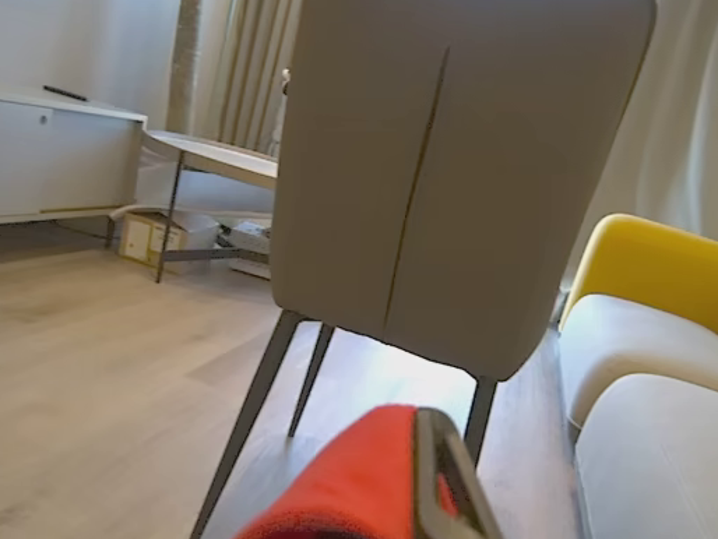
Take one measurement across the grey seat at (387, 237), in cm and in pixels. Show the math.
True span ≈ 36.8 cm
Edge pixels: (275, 215), (560, 273)
Span in pixels = √((560 − 275)² + (273 − 215)²) = 291 px
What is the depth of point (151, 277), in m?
2.414
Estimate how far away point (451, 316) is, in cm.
88.9
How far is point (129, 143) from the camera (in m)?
2.428
